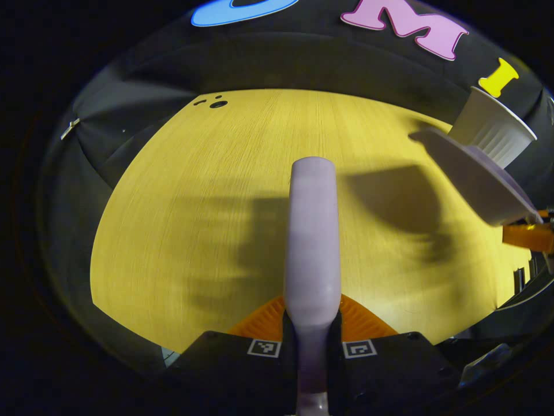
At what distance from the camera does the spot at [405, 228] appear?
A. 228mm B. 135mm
A. 228mm
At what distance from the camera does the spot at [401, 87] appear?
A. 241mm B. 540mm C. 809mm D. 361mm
D. 361mm
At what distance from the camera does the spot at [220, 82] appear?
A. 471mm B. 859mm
A. 471mm
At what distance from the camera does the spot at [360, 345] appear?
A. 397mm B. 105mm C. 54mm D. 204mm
C. 54mm
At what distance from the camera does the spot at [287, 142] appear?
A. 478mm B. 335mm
B. 335mm
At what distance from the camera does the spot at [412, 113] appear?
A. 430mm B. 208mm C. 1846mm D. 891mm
A. 430mm
